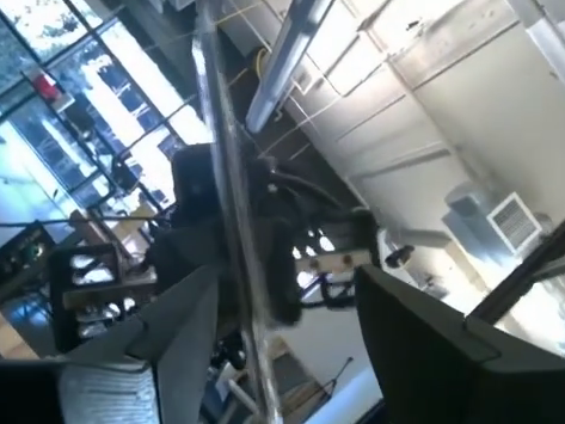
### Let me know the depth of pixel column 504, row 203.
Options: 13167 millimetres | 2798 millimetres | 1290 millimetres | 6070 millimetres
2798 millimetres

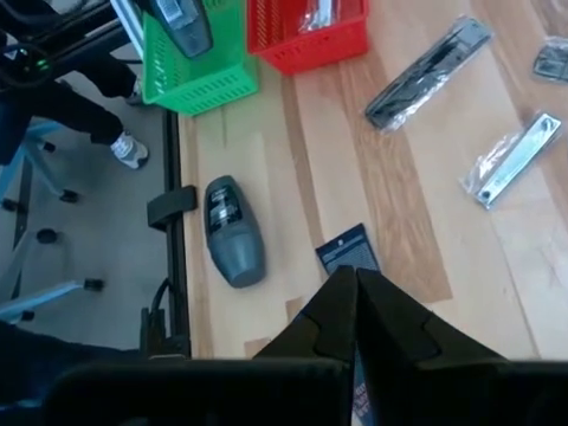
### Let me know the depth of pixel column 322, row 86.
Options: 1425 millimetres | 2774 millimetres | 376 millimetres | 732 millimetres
376 millimetres

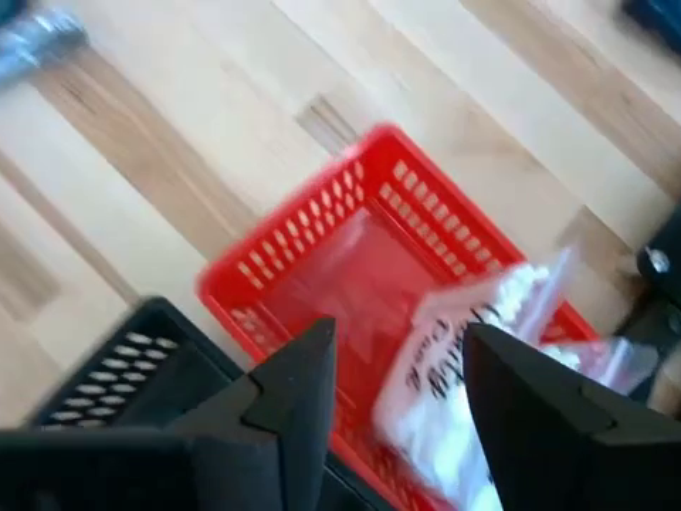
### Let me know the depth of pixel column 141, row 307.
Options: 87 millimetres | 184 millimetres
184 millimetres

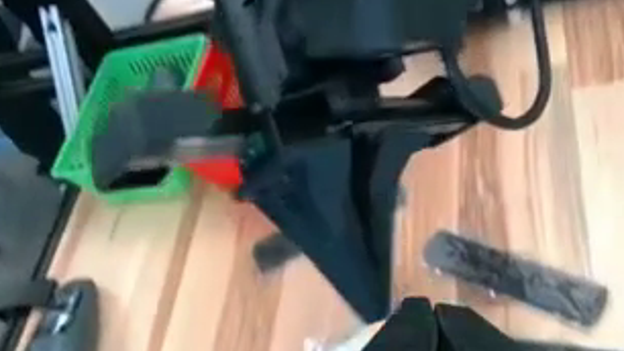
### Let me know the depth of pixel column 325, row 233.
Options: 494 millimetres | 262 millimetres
262 millimetres

